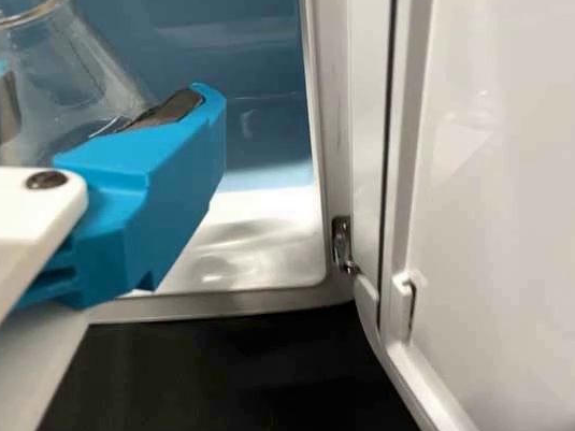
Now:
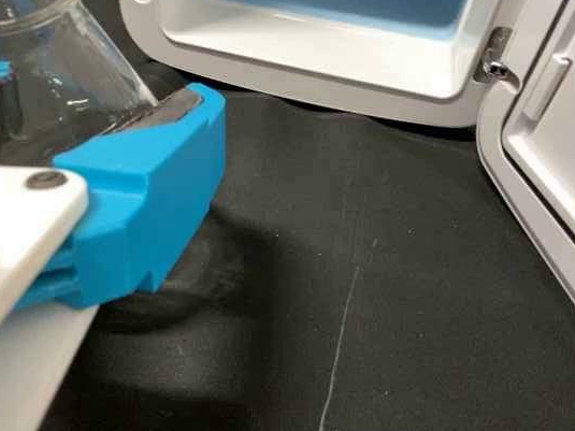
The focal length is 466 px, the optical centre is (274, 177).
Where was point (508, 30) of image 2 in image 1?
[347, 220]
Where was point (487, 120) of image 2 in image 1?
[363, 313]
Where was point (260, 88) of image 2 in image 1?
[114, 320]
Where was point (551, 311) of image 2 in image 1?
out of view
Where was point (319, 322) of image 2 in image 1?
out of view
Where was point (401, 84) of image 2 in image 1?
[264, 277]
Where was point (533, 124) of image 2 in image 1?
[405, 336]
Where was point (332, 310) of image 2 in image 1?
out of view
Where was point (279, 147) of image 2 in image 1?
[144, 414]
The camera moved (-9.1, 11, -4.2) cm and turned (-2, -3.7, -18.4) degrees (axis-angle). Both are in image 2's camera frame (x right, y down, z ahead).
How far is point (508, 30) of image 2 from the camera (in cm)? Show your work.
Match in image 1: (347, 220)
Lens distortion: small
Corrected for the turn = (347, 220) rotated by (2, 3.7, 18.4) degrees = (362, 230)
Disparity in y = 230 − 30 = 200 px
Pixels from centre = 230 − 177 = 53 px
Depth = (focal length × move down − pixels from centre × move ahead) ÷ disparity = (466 × 11 − 53 × (-4.2)) ÷ 200 = (5126 − (-222.6)) ÷ 200 = 5348.6 ÷ 200 = 26.7 cm
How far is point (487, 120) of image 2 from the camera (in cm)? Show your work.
Match in image 1: (363, 313)
Lens distortion: small
Corrected for the turn = (363, 313) rotated by (2, 3.7, 18.4) degrees = (348, 323)
Disparity in y = 323 − 120 = 203 px
Pixels from centre = 323 − 177 = 146 px
Depth = (focal length × move down − pixels from centre × move ahead) ÷ disparity = (466 × 11 − 146 × (-4.2)) ÷ 203 = (5126 − (-613.2)) ÷ 203 = 5739.2 ÷ 203 = 28.3 cm
